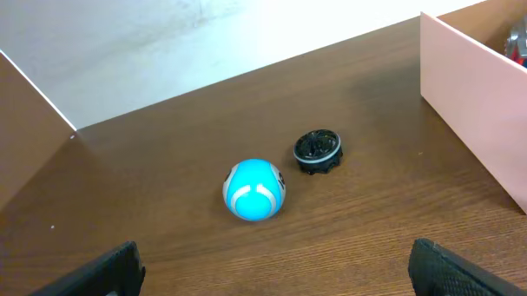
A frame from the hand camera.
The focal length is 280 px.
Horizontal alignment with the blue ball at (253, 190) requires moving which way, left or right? Left.
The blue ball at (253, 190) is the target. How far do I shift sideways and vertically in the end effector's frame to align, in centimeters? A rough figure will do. Left 2 cm, then down 7 cm.
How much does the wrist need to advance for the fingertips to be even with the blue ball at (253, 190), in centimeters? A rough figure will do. Approximately 14 cm.
